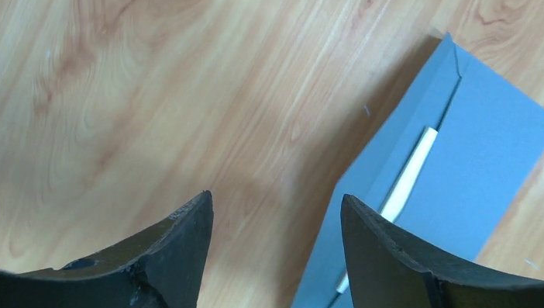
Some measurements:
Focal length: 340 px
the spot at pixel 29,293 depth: 0.043 m
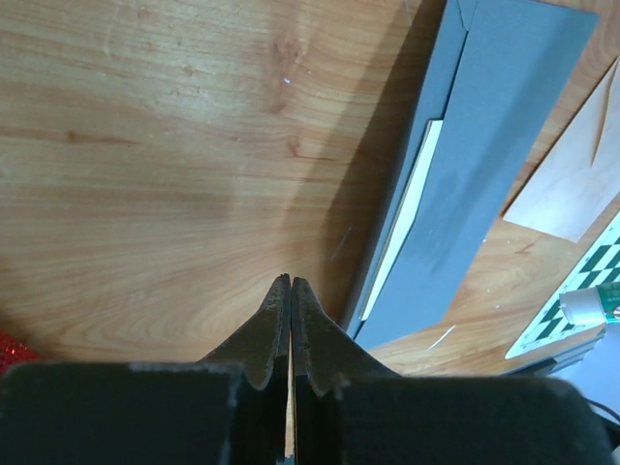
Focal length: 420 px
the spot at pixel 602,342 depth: 0.806 m
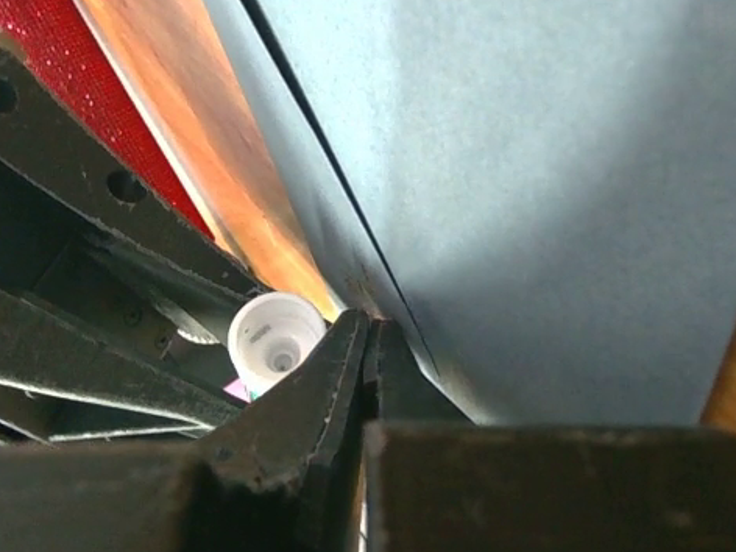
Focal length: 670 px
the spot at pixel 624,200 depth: 0.065 m
